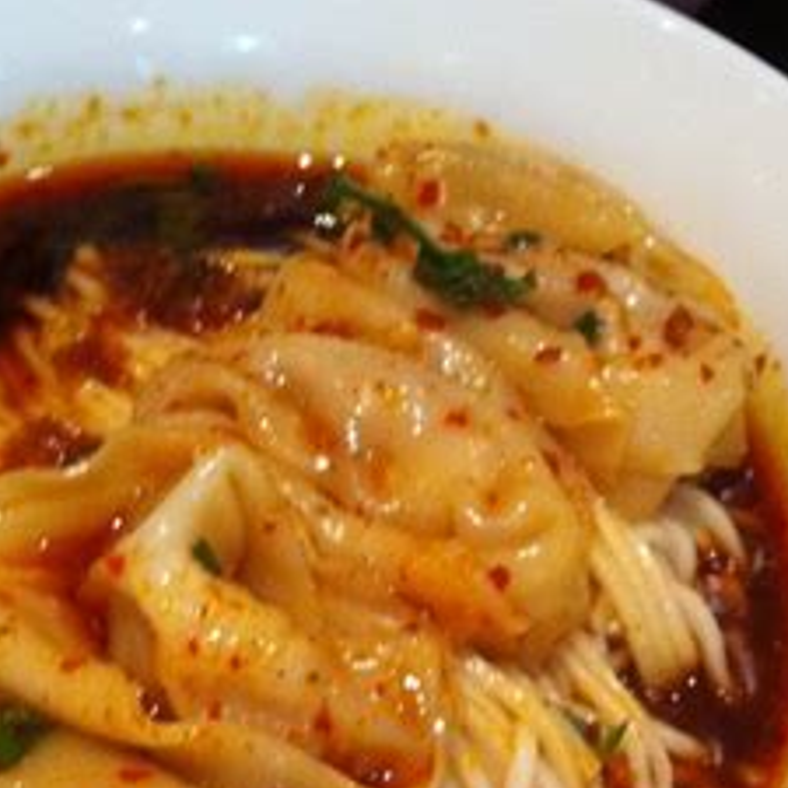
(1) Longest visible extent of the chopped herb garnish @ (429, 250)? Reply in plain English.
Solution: Measured end to end, the chopped herb garnish @ (429, 250) is approximately 0.028 m.
